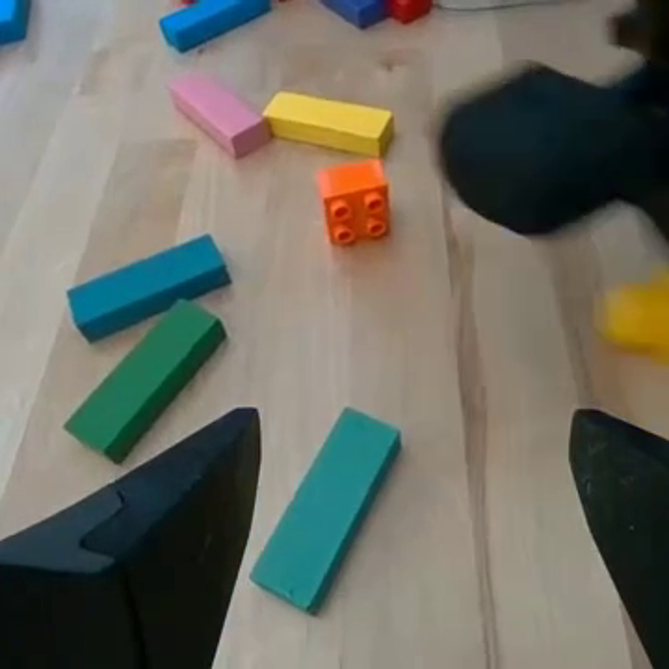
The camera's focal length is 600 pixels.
Prompt: Always grabbing the leftmost remaining item in view, which of the yellow brick at pixel 309,119 or the green bar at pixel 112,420 gets picked second?
(A) the green bar (B) the yellow brick
Response: (B) the yellow brick

Prompt: Reading the image from right to left, which do you come to first, the green bar or the yellow brick at pixel 309,119?
(A) the green bar (B) the yellow brick
Response: (B) the yellow brick

Prompt: In pixel coordinates, is x of the blue brick at pixel 181,272 minus x of the small cube-shaped brick at pixel 355,188 positive or negative?
(A) positive (B) negative
Response: (B) negative

Prompt: If you push the blue brick at pixel 181,272 sideways from its left side, as seen from the camera, does it move toward the gripper or away from the gripper?
(A) away from the gripper (B) toward the gripper
Response: (B) toward the gripper

Prompt: Scanning the photo from top to bottom, do you reach the green bar before the blue brick at pixel 181,272?
(A) no (B) yes
Response: (A) no

